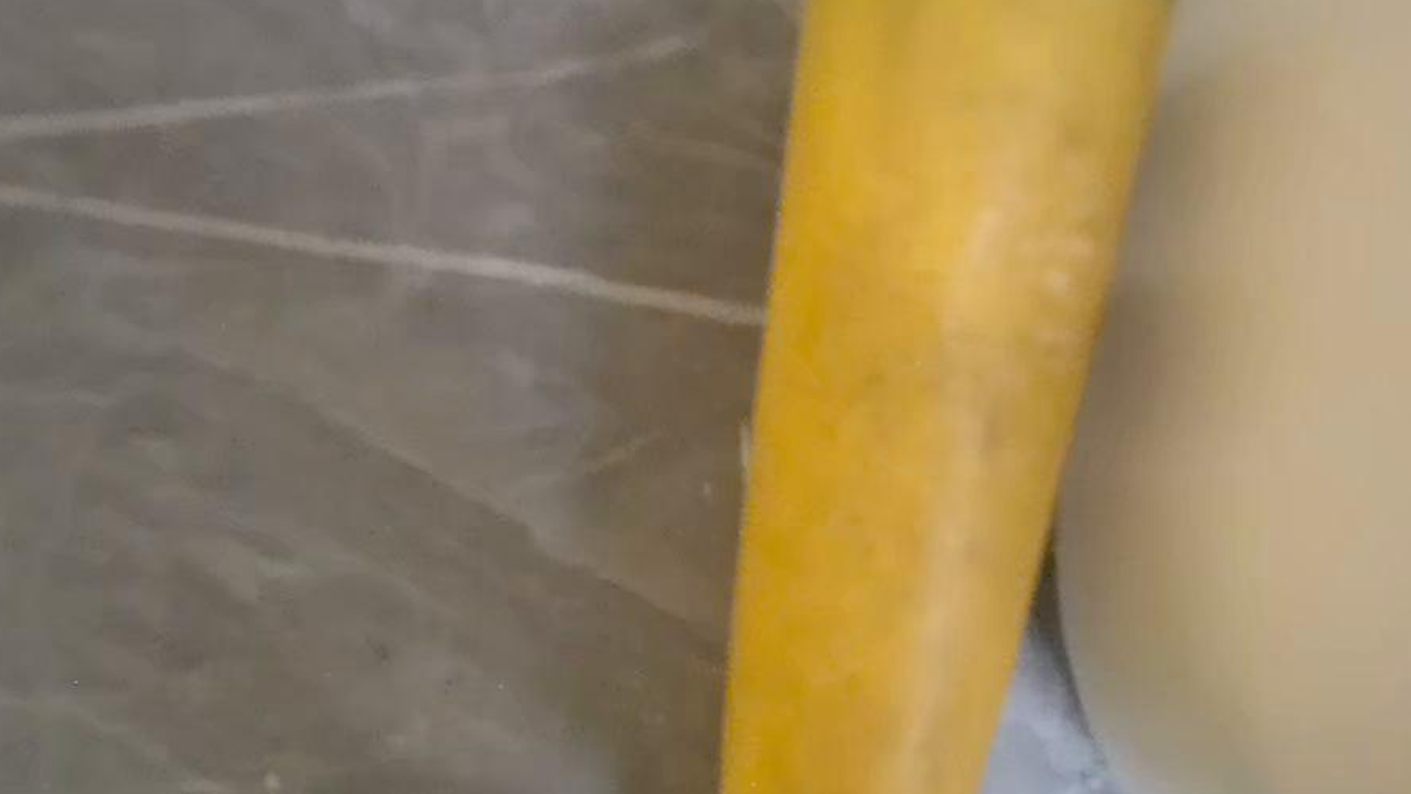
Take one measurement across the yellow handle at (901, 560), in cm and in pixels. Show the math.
Actual size ≈ 2.2 cm
Edges: (742, 539), (1034, 578)
Size in pixels = sqrt((1034 - 742)^2 + (578 - 539)^2) = 295 px
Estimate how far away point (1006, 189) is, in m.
0.07
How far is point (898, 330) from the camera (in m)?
0.07
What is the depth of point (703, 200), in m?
0.10
